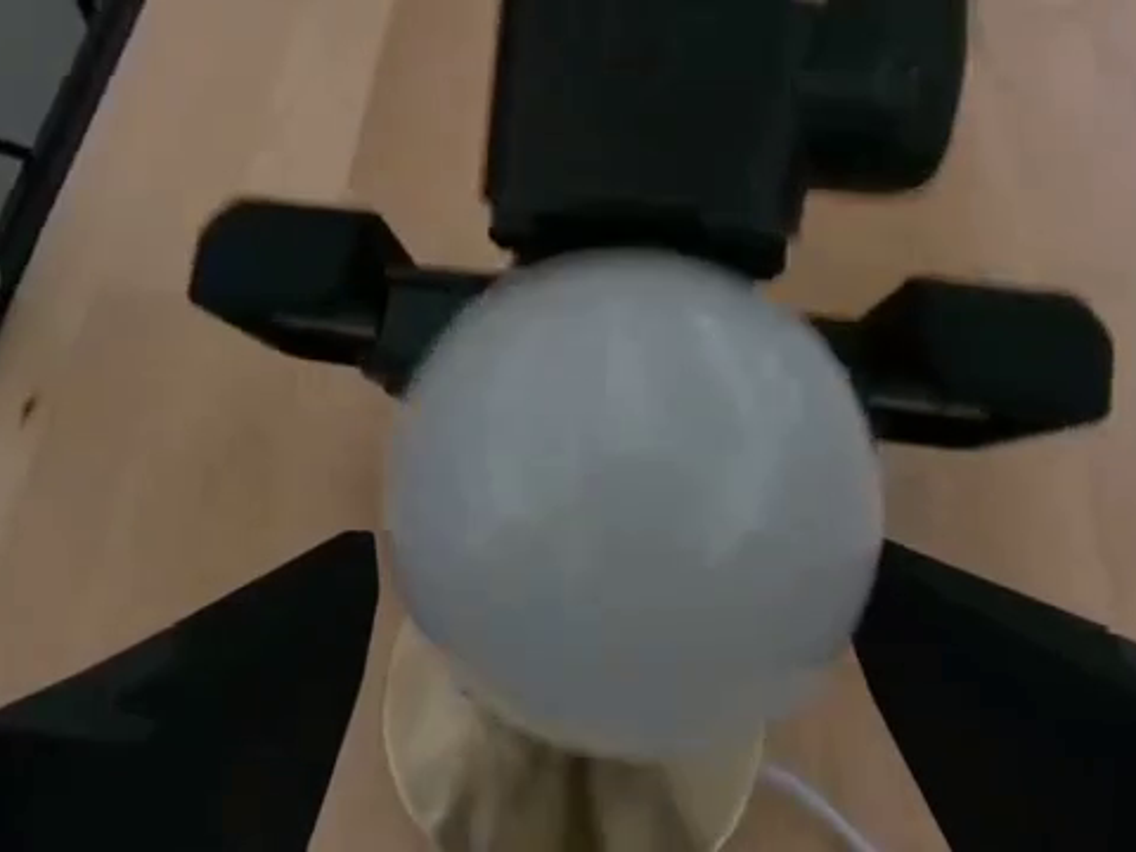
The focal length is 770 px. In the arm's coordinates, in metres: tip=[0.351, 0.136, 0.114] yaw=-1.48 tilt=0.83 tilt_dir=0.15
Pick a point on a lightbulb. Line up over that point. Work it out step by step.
Lightbulb: at (637, 500)
Where the gripper would land: (608, 560)
Error right in the image ≈ 0.003 m
Error up in the image ≈ -0.001 m
Image right, in the arm's axes = (cos(yaw), sin(yaw)) = (cos(-1.48), sin(-1.48)) = (0.091, -0.996)
Image up, in the arm's axes = (-sin(yaw), cos(yaw)) = (0.996, 0.091)
Move = error right × image right + error up × image up = 0.003 × (0.091, -0.996) + (-0.001) × (0.996, 0.091) = (-0.001, -0.003) m
New position = tip + move = (0.351, 0.136) + (-0.001, -0.003) = (0.350, 0.133) m
Length of the move = √((-0.001)² + (-0.003)²) = 0.003 m
Already lined up (within 0.02 m)? 0.003 < 0.02, so yes
